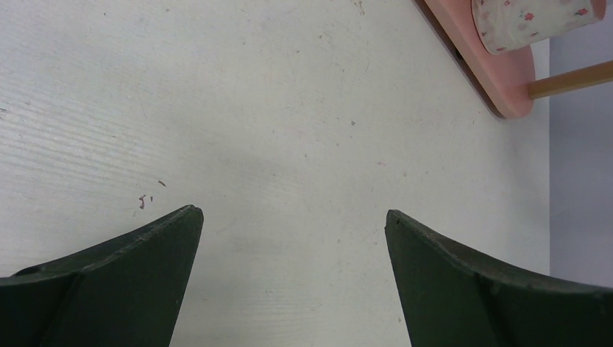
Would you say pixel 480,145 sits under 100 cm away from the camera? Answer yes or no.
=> Yes.
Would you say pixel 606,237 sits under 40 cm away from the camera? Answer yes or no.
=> No.
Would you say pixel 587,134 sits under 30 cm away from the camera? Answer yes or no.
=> No.
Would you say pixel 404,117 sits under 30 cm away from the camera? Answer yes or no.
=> No.
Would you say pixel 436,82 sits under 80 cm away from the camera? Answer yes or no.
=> Yes.
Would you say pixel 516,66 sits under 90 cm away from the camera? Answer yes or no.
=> Yes.
